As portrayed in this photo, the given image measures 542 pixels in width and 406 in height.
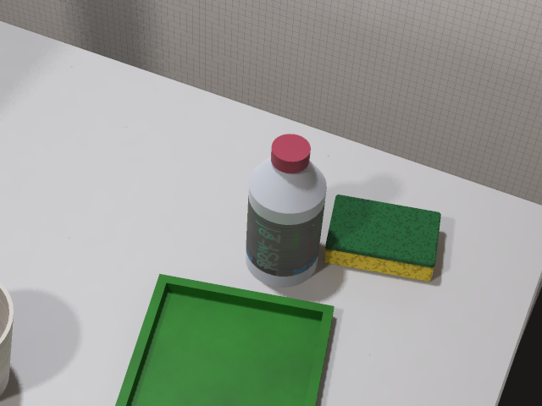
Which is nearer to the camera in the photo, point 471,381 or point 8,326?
point 8,326

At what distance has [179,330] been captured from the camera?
2.821 ft

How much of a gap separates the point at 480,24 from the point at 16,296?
1.711 ft

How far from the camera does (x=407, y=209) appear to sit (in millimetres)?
929

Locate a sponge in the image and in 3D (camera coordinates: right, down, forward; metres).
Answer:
(383, 238), at (0.095, 0.030, 0.906)

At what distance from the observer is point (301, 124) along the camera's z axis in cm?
102.9

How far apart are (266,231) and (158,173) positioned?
0.17 meters

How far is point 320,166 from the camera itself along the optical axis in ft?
3.26

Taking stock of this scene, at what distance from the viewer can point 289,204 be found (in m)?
0.82

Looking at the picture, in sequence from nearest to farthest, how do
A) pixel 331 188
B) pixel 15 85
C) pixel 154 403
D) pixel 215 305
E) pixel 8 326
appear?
pixel 8 326, pixel 154 403, pixel 215 305, pixel 331 188, pixel 15 85

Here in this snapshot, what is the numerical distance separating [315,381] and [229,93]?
537mm

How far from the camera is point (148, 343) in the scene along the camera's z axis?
0.85 meters

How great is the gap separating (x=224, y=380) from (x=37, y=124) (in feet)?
1.10

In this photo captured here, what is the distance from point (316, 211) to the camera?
0.84 meters

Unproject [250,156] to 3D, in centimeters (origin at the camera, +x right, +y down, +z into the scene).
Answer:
(-1.9, -4.4, 99.8)

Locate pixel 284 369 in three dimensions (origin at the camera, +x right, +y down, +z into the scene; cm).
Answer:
(1.1, 13.1, 84.0)

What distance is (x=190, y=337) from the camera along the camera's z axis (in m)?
0.86

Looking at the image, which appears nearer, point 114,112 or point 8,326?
point 8,326
